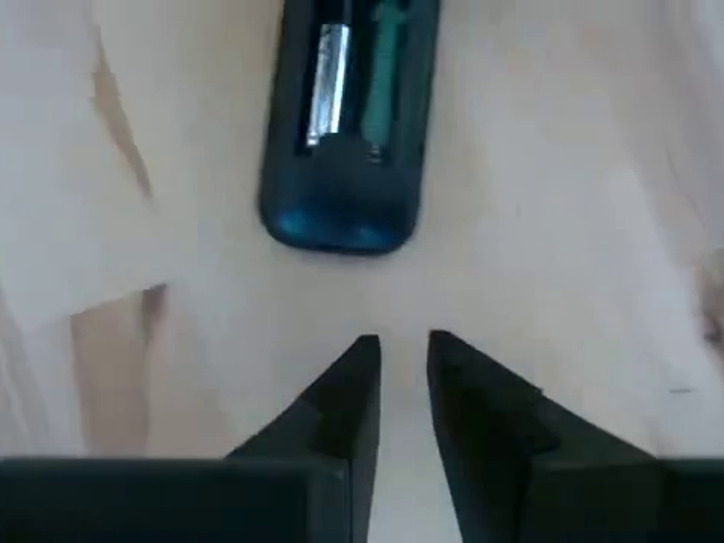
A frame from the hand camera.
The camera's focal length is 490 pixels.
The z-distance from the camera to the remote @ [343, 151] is 12.0 cm.
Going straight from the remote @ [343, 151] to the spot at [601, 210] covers 7.7 cm.
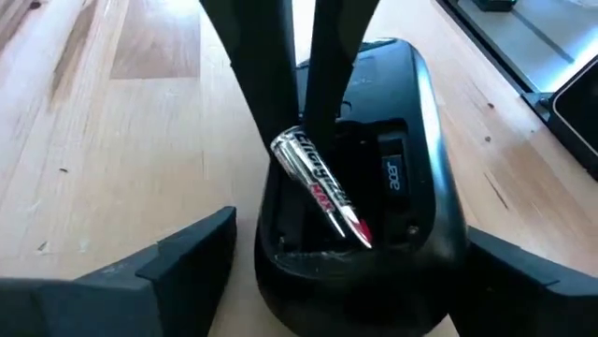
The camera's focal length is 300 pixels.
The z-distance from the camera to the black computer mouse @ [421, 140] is 8.4 cm.
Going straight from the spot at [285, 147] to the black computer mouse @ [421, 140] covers 3.8 cm.
